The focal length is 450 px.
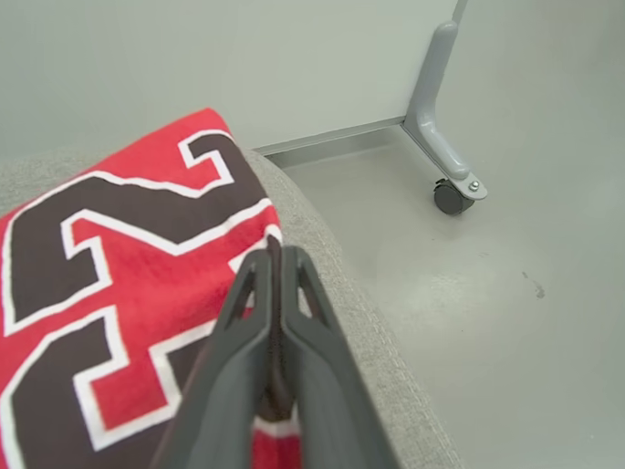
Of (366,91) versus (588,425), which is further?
(366,91)

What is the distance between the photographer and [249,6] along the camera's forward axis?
1.712ft

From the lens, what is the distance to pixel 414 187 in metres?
0.801

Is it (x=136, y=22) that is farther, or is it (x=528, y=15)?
(x=528, y=15)

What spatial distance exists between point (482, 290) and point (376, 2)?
417 mm

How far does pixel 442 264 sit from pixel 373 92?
0.282 m

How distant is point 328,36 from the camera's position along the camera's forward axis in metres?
0.600

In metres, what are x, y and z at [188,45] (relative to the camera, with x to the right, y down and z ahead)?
(-0.149, -0.228, 0.522)

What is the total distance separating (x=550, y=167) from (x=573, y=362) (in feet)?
1.357

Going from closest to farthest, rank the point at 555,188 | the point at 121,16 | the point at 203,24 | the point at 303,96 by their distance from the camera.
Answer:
the point at 121,16, the point at 203,24, the point at 303,96, the point at 555,188

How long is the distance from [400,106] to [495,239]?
0.859 ft

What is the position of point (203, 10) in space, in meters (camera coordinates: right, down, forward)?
(-0.125, -0.257, 0.498)

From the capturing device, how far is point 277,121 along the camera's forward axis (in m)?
0.673

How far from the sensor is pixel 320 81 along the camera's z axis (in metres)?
0.651

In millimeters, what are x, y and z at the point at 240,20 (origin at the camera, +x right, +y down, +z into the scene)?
(-86, -258, 529)

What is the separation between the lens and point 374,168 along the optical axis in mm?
820

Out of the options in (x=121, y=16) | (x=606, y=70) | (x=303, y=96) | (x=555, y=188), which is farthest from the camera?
(x=606, y=70)

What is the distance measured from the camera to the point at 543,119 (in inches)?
38.49

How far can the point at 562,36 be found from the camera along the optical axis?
4.070ft

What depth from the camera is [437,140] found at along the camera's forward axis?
78.3 centimetres

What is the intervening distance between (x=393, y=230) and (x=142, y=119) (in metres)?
0.402

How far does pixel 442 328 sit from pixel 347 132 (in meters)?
0.343

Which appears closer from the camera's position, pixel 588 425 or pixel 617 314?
pixel 588 425
